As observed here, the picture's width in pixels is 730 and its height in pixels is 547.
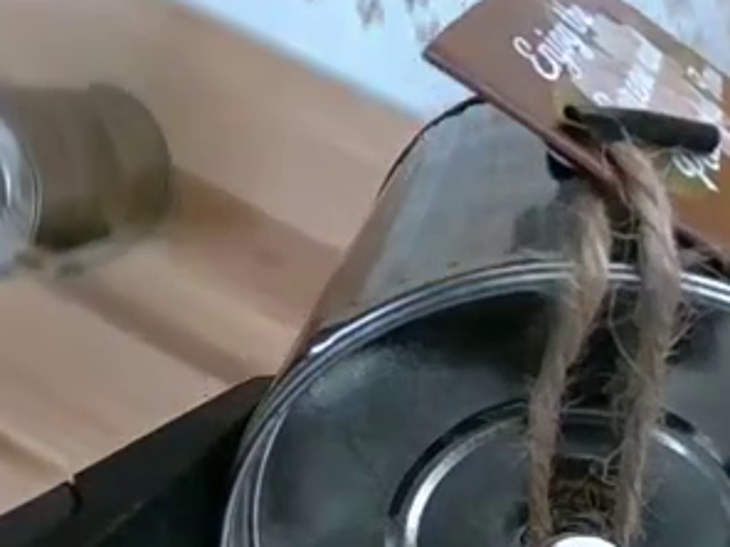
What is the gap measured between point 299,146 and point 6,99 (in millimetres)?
116

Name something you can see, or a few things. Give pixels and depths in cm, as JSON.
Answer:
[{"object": "silvery pot", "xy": [583, 503], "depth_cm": 7.9}]

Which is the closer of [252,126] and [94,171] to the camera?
[94,171]

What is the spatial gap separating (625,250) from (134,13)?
14.17 inches

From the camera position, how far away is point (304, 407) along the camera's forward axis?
83 mm

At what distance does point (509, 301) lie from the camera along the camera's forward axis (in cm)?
7.5

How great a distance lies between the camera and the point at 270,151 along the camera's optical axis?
380 mm

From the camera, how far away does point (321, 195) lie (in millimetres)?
375

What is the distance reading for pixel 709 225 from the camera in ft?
0.246

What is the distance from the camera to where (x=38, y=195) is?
31.5 cm

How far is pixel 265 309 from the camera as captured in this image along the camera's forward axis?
395 mm

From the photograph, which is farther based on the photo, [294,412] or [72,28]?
[72,28]

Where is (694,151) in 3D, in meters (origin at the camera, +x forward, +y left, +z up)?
(0.083, -0.036, 0.013)

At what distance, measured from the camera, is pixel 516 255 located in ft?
0.245

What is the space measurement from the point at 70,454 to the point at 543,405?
414 millimetres

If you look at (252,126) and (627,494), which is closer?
(627,494)

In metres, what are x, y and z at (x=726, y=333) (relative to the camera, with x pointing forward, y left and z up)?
(0.073, -0.035, -0.006)

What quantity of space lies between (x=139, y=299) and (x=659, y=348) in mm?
368
